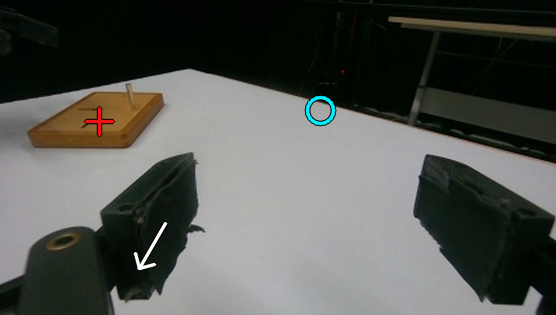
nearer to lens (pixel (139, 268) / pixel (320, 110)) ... Pixel (139, 268)
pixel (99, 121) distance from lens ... 388 mm
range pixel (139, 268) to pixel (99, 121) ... 390 mm
